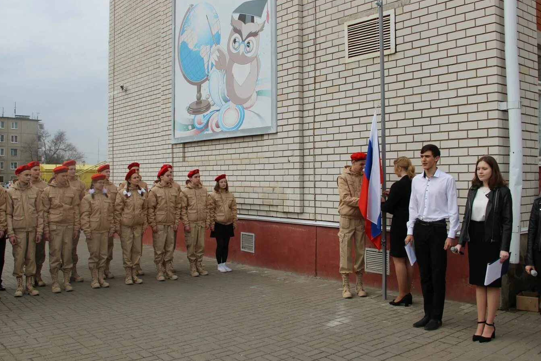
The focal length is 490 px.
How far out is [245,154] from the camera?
1024 centimetres

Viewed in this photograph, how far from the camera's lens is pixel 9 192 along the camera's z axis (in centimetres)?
777

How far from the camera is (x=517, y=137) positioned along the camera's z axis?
6251 mm

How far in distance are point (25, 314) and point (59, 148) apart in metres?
80.3

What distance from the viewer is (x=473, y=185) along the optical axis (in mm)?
5285

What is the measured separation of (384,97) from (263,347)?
3.82 m

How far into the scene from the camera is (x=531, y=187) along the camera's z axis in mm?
6729

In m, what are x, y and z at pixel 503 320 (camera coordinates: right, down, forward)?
(2.77, 1.67, 5.83)

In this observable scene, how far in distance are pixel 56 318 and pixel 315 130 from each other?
197 inches

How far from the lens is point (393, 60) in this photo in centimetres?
753

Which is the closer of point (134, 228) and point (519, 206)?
point (519, 206)

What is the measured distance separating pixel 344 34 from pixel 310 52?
2.72ft

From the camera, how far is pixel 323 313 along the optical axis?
20.8ft

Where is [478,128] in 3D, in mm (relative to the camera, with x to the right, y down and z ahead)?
(2753, -694, 6467)

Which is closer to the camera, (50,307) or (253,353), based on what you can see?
(253,353)

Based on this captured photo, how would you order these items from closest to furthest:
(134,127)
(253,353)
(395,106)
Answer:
1. (253,353)
2. (395,106)
3. (134,127)

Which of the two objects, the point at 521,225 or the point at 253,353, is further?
the point at 521,225

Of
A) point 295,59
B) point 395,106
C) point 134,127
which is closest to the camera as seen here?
point 395,106

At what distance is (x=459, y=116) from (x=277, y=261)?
439 centimetres

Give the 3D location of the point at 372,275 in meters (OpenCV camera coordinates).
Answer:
(1.60, 1.49, 7.75)

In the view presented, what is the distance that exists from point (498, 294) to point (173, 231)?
230 inches

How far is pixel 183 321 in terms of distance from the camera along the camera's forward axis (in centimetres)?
617

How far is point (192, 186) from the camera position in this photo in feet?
31.0
